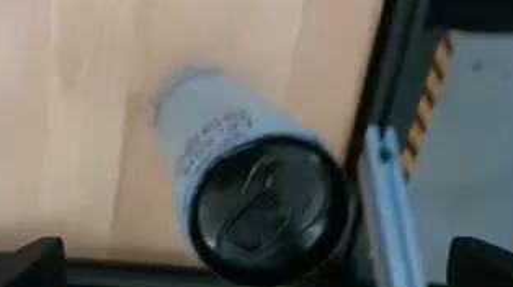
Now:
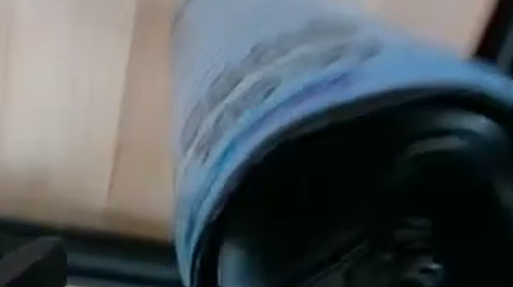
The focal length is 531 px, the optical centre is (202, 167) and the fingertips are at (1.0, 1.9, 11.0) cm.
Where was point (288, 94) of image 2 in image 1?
[217, 144]
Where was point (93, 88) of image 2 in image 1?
[100, 157]
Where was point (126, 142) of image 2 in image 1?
[122, 193]
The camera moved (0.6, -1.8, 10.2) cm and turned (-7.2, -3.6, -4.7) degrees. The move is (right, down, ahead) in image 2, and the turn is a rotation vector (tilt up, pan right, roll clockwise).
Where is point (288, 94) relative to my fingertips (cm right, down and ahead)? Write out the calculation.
Same point in image 1: (217, 144)
Lens distortion: small, but there's too little parallax to triangulate reliably
Depth by eye: about 7.5 cm
Right of the camera = (x - centre x) * depth / focal length = (288 - 202) * 7.5 / 531 = 1.2 cm
Down from the camera = (y - centre y) * depth / focal length = (94 - 167) * 7.5 / 531 = -1.0 cm
From the fingertips = (right, down, depth) - fingertips = (1.2, -1.0, 7.5) - (1.0, 1.9, 11.0) = (0.2, -2.9, -3.5) cm
Between the fingers? no
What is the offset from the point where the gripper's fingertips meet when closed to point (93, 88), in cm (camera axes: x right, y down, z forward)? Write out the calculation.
Same point in image 1: (100, 157)
Lens distortion: small
Corrected for the turn = (100, 157) rotated by (7.2, 3.6, 4.7) degrees = (137, 83)
Parallax in x = 137 - 93 = 44 px
Pixels from centre = 137 - 202 = -65 px
Depth = (focal length * move right - pixels from centre * move ahead) / parallax = (531 * 0.6 - (-65) * 10.2) / 44 = (318.6 - (-663)) / 44 = 981.6 / 44 = 22.3 cm
Right of the camera = (x - centre x) * depth / focal length = (93 - 202) * 22.3 / 531 = -4.6 cm
Down from the camera = (y - centre y) * depth / focal length = (88 - 167) * 22.3 / 531 = -3.3 cm
From the fingertips = (right, down, depth) - fingertips = (-4.6, -3.3, 22.3) - (1.0, 1.9, 11.0) = (-5.6, -5.2, 11.3) cm
Between the fingers? no
